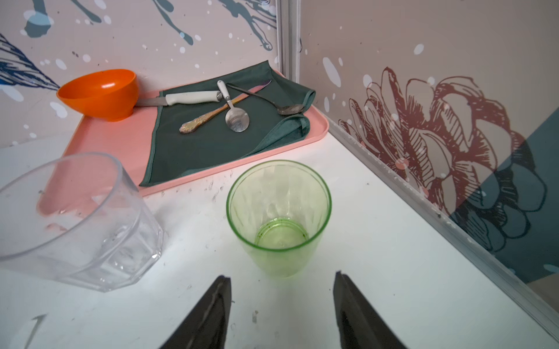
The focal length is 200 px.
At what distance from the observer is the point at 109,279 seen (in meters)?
0.156

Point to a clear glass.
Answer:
(75,217)

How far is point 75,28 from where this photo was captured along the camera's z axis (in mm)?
325

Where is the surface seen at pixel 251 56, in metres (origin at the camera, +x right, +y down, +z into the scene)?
(-0.070, -0.260, 0.470)

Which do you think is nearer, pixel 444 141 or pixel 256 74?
pixel 444 141

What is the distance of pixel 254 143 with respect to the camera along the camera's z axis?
0.974 feet

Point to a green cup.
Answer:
(278, 211)

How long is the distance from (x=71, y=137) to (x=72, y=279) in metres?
0.279

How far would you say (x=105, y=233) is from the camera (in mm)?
131

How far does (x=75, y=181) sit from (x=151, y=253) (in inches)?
3.26

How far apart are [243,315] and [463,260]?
20.6cm

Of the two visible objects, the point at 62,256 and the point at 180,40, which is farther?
the point at 180,40

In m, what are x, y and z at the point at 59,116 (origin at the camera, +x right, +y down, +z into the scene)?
(-0.417, -0.099, 0.369)

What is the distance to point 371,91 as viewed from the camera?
1.016 ft

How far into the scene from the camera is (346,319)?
78 mm

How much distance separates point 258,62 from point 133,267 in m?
0.462

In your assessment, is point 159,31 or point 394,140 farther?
point 159,31

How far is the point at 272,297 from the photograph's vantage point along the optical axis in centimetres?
16.8

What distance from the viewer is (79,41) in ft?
1.096
